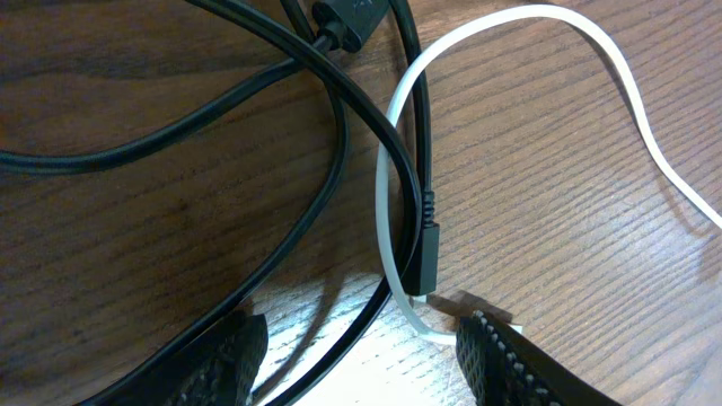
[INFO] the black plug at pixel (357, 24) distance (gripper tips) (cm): 7.9
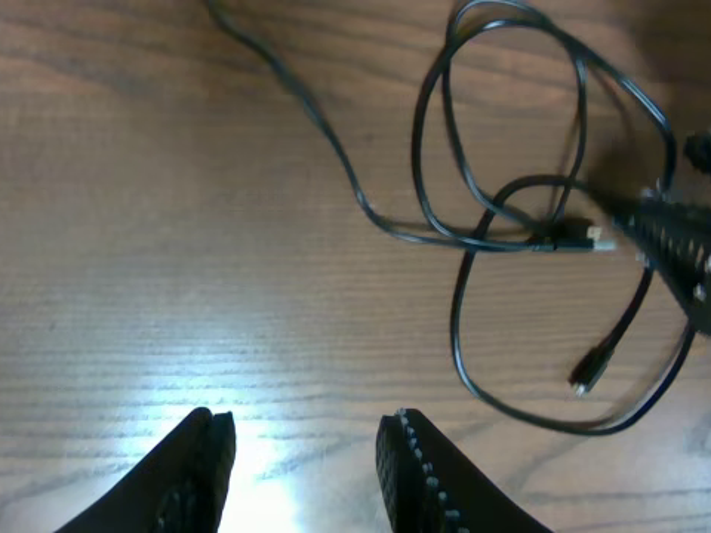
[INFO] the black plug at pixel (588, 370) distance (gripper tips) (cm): 26.6
